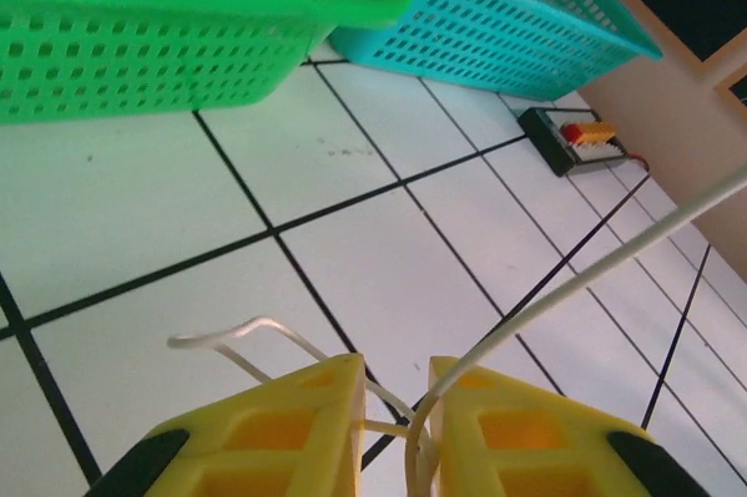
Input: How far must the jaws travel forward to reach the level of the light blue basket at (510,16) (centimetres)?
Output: 28.7 cm
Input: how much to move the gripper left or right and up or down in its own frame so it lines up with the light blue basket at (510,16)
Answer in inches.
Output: 3.2 in right, 1.4 in up
